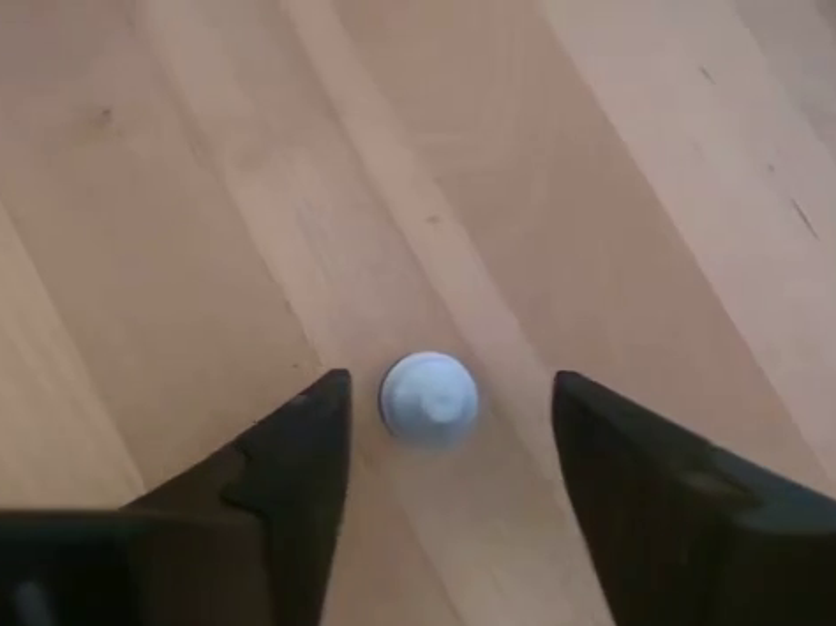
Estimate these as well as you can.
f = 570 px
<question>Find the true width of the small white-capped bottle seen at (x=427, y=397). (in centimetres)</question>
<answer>Somewhere near 2.3 centimetres.</answer>
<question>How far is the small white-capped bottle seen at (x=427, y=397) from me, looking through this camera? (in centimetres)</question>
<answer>The small white-capped bottle seen at (x=427, y=397) sits about 12.4 centimetres away.</answer>
